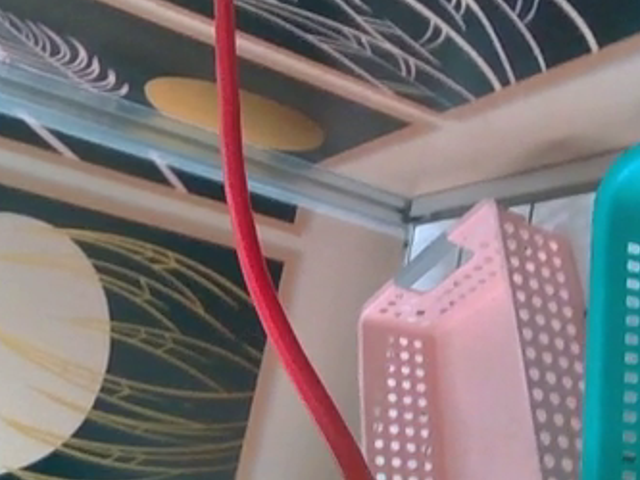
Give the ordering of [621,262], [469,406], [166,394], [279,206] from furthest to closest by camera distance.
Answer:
[279,206] → [166,394] → [469,406] → [621,262]

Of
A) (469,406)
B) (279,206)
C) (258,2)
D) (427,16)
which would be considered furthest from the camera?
(279,206)

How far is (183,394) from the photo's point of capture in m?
0.814

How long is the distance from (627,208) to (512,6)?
13.4cm

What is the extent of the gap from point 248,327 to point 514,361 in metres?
0.331

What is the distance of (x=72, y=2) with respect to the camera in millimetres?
570

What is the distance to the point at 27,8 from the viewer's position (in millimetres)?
601

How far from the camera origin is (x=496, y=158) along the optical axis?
0.691 m

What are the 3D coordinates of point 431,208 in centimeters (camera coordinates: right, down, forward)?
(12.6, -3.6, 85.1)

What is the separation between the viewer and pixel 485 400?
2.104 feet

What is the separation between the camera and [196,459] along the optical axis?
81.3 cm

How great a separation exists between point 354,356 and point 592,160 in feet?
1.259

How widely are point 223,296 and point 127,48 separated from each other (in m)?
0.303

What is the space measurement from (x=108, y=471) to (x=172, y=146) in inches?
13.38

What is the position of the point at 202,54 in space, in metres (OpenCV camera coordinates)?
(-0.092, -0.147, 0.612)

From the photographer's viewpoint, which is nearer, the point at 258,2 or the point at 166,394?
the point at 258,2

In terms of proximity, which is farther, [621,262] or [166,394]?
[166,394]

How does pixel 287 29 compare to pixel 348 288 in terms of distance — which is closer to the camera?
pixel 287 29

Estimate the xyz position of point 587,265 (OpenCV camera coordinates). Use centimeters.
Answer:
(20.7, 2.0, 57.6)

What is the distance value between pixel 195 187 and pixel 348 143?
0.191 m

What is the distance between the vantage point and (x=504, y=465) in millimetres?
597

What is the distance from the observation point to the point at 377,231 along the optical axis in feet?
2.993

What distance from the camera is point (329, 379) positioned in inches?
34.25
